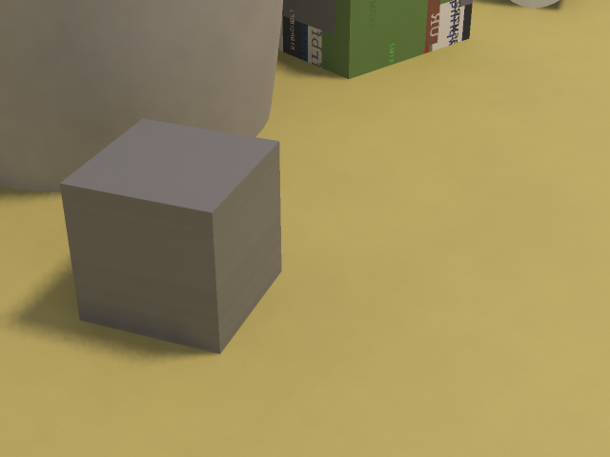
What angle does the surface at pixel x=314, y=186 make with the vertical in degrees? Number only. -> 90
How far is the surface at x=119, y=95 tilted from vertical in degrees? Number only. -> 7
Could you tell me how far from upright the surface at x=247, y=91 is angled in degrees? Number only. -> 7
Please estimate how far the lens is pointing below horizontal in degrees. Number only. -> 31
